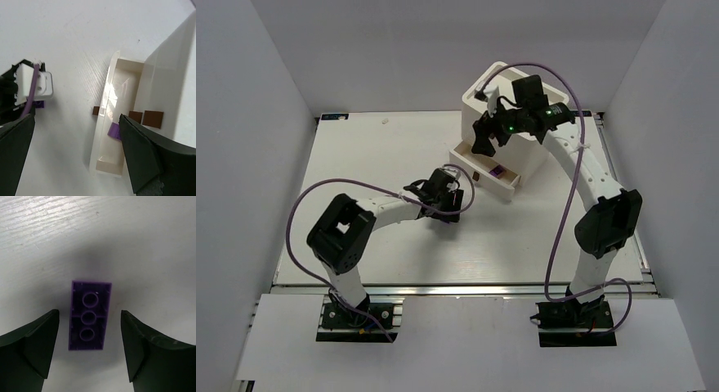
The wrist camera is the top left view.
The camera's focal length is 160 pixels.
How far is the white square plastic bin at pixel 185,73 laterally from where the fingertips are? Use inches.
4.1 inches to the right

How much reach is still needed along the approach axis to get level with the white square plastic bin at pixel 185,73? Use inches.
1.4 inches

